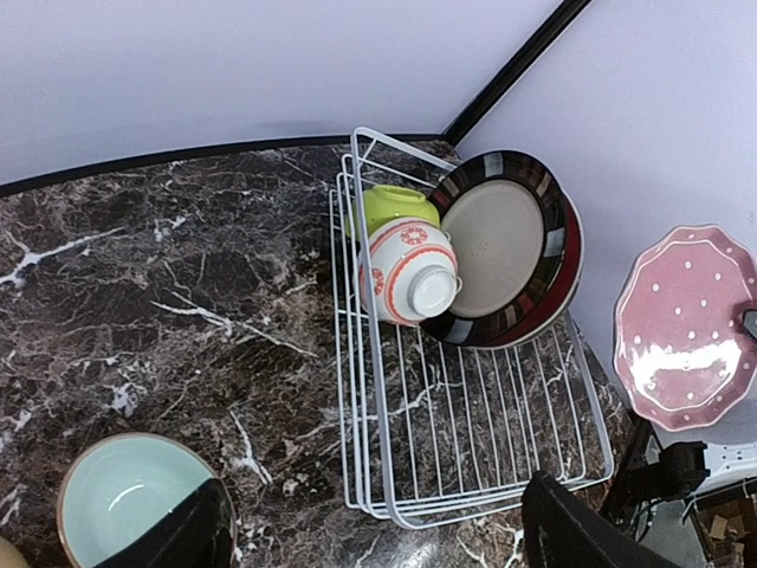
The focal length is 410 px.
Question: The plate at column 684, row 348 sits on which side of the fingers, left or right?
Answer: right

Question: Lateral shift needed to align the end effector with the rack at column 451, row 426? No need to be exact.
Answer: right by 90 millimeters

Question: Give the along-axis distance from the fingertip plane to the plate at column 684, row 348. No need to be exact.
Answer: 188 millimeters

